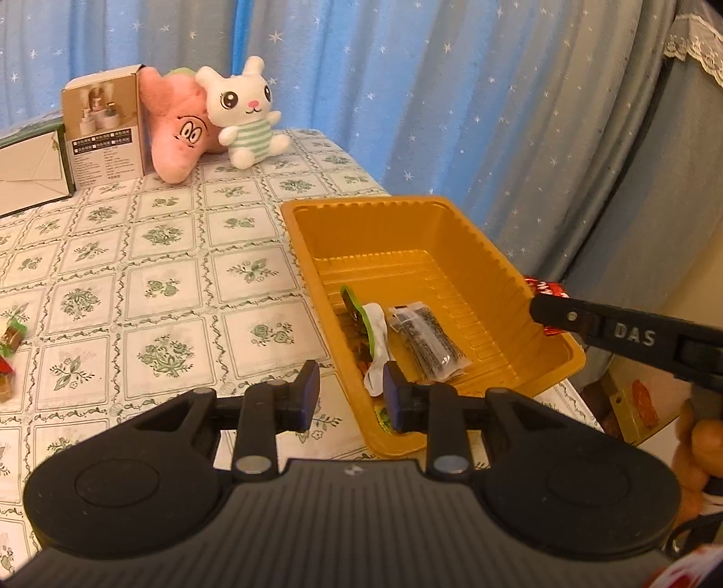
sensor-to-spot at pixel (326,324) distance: 9.5 inches.
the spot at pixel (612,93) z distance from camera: 26.2 inches.
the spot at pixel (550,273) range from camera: 45.9 inches.
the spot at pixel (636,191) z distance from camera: 29.2 inches.
